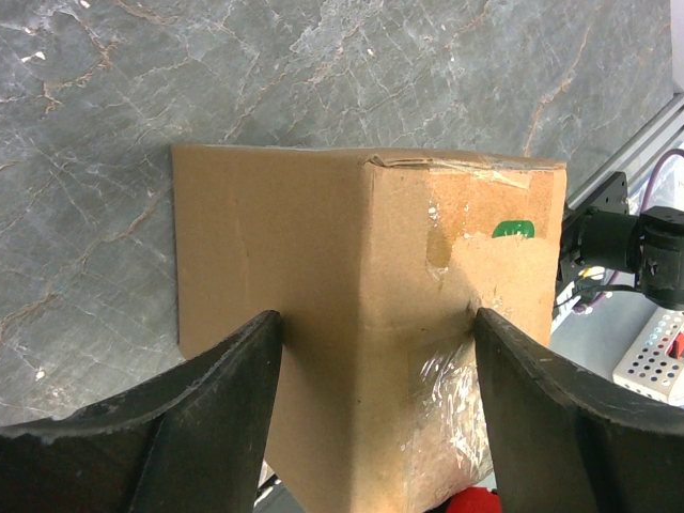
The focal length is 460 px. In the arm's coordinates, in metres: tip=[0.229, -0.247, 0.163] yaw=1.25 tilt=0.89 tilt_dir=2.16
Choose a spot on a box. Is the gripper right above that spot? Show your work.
Box: at (274, 224)
Going straight down, the gripper lands at: (375, 315)
Gap right in the picture: about -0.021 m
Gap up in the picture: about 0.029 m
Picture right, in the arm's axes = (cos(yaw), sin(yaw)) = (cos(1.25), sin(1.25)) = (0.315, 0.949)
Picture up, in the arm's axes = (-sin(yaw), cos(yaw)) = (-0.949, 0.315)
Move = gap right * picture right + gap up * picture up = -0.021 * (0.315, 0.949) + 0.029 * (-0.949, 0.315) = (-0.034, -0.011) m
Target = tip + move = (0.229, -0.247) + (-0.034, -0.011) = (0.195, -0.258) m
Distance to move = sqrt((-0.034)^2 + (-0.011)^2) = 0.036 m
Lined up (within 0.02 m)? 0.036 >= 0.02, so no
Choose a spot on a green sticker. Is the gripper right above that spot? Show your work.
Green sticker: at (512, 228)
Going straight down, the gripper lands at: (375, 315)
Gap right in the picture: about 0.040 m
Gap up in the picture: about 0.027 m
Picture right, in the arm's axes = (cos(yaw), sin(yaw)) = (cos(1.25), sin(1.25)) = (0.315, 0.949)
Picture up, in the arm's axes = (-sin(yaw), cos(yaw)) = (-0.949, 0.315)
Move = gap right * picture right + gap up * picture up = 0.040 * (0.315, 0.949) + 0.027 * (-0.949, 0.315) = (-0.013, 0.046) m
Target = tip + move = (0.229, -0.247) + (-0.013, 0.046) = (0.216, -0.201) m
Distance to move = sqrt((-0.013)^2 + 0.046^2) = 0.048 m
Lined up (within 0.02 m)? 0.048 >= 0.02, so no
